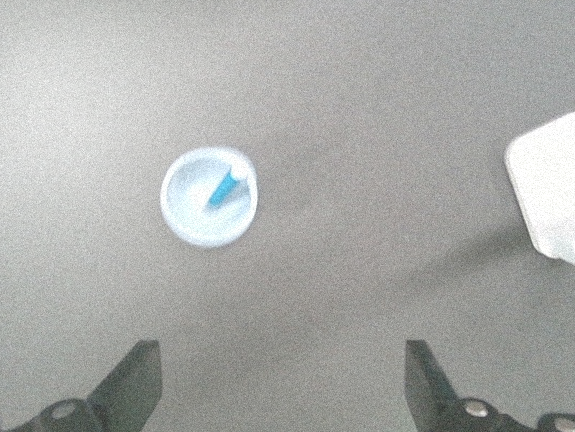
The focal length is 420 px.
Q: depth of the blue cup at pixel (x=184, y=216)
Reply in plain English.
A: Depth: 0.443 metres.
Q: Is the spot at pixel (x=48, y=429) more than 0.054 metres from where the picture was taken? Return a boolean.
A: true
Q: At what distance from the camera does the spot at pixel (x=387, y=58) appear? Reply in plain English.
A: 0.474 metres or so.
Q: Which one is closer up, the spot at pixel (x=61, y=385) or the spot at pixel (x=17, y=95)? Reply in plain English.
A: It looks like the spot at pixel (x=17, y=95) is nearer.
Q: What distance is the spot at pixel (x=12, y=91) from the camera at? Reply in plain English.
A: It's roughly 0.463 metres from the lens.
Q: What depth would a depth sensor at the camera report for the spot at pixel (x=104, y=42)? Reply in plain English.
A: Close to 0.457 metres.
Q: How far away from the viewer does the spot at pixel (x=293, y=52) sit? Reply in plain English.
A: I'd estimate 0.468 metres.
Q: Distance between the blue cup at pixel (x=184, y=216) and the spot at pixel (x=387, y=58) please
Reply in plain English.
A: I'd say 0.290 metres.
